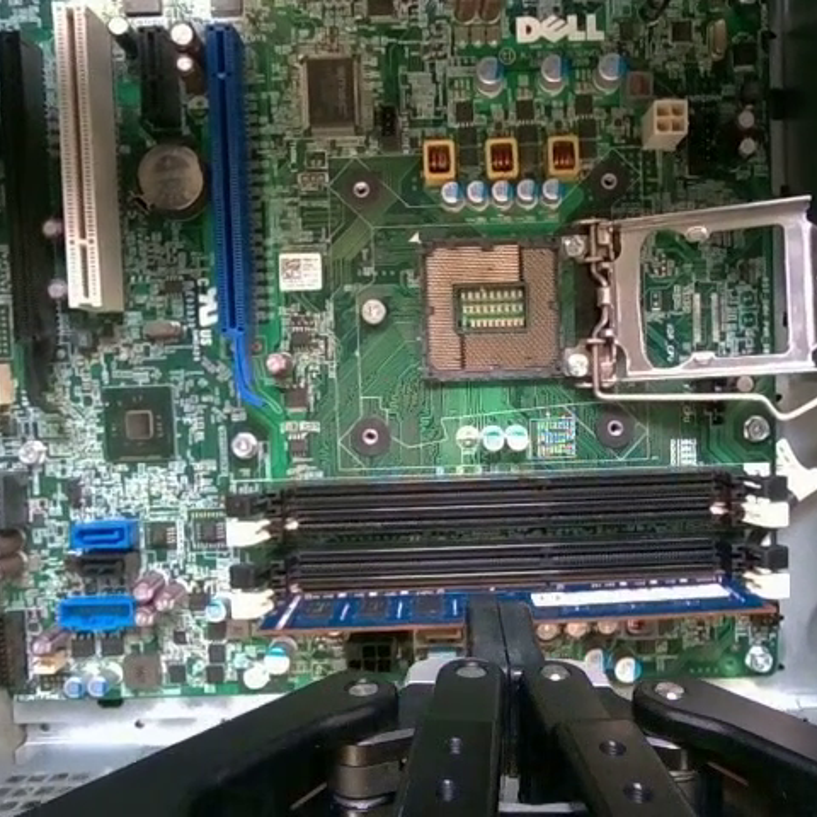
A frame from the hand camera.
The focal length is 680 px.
Once the picture is rotated 180 degrees, which would have the smaller top-origin y pixel value, the ram or the CPU socket?
=> the ram
Looking from the bottom of the picture upward, is the CPU socket seen later than the ram?
=> yes
